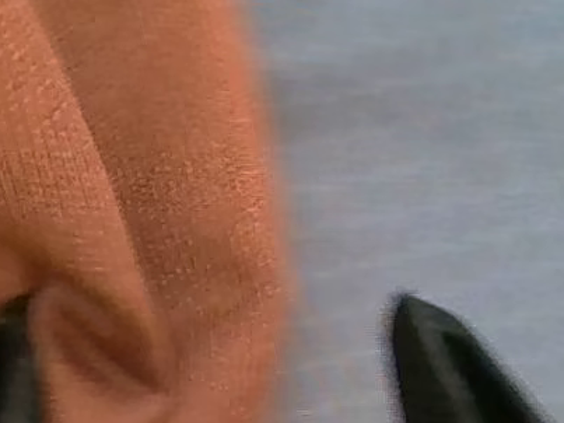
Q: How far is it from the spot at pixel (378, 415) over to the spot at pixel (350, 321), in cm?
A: 1.7 cm.
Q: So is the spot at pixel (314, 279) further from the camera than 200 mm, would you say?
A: No.
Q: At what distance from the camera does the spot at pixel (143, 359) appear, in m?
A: 0.110 m.
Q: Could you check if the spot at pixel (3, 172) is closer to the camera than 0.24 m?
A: Yes.
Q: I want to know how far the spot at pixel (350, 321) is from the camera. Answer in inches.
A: 6.2 in.
